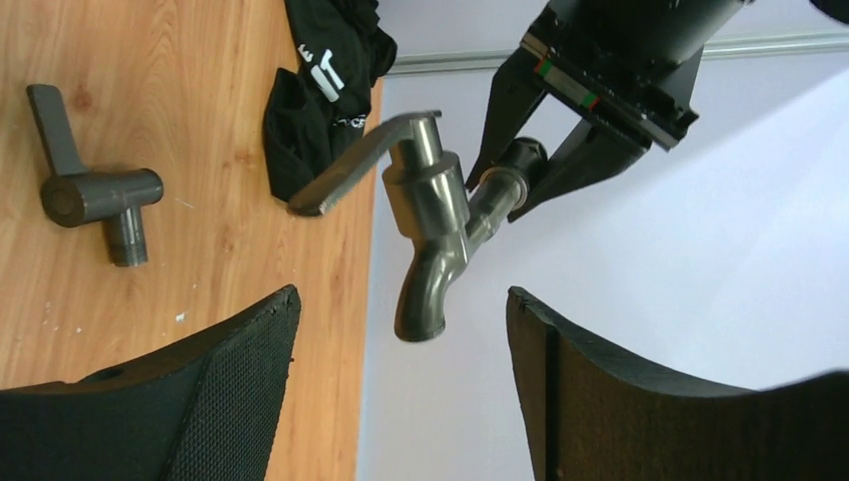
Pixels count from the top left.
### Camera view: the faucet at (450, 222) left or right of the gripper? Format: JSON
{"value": "right"}

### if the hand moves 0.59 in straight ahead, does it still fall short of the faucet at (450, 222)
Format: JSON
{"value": true}

